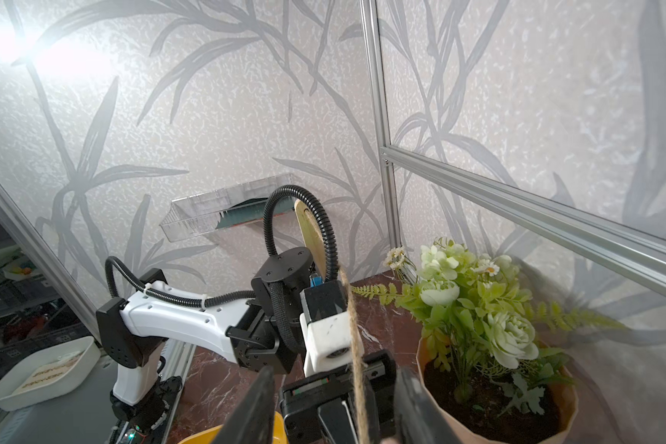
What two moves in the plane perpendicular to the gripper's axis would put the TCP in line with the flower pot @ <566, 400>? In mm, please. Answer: Right: 309 mm and down: 254 mm
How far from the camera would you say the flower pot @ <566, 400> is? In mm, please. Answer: 341 mm
